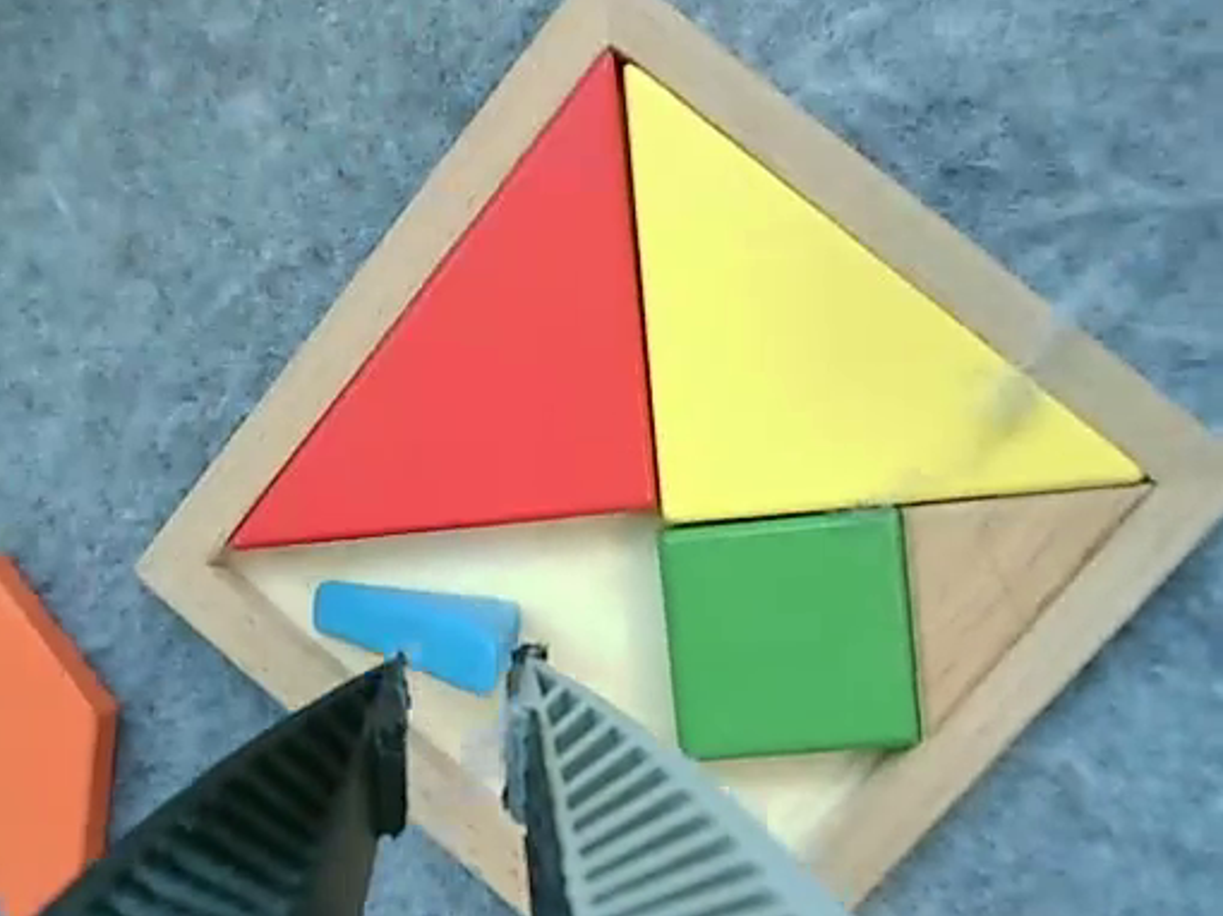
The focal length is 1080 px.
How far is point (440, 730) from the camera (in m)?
0.178
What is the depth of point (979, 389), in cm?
15.6
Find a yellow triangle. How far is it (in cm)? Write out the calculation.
Pixel: (814, 384)
Edges: (684, 521), (888, 266)
Size in the image = √((888 - 684)² + (521 - 266)²) = 327 px
Physical size ≈ 4.7 cm
Depth = focal length × physical size / size in the image = 1080 × 4.7 / 327 = 15.5 cm
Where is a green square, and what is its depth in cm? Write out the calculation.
Pixel: (787, 607)
Edges: (670, 648), (909, 626)
Size in the image = √((909 - 670)² + (648 - 626)²) = 240 px
Physical size ≈ 3.5 cm
Depth = focal length × physical size / size in the image = 1080 × 3.5 / 240 = 15.8 cm
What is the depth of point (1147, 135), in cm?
15.7
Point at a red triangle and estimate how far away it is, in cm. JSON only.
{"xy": [495, 411], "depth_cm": 16.6}
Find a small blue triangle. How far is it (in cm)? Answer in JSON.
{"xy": [456, 639], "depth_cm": 16.7}
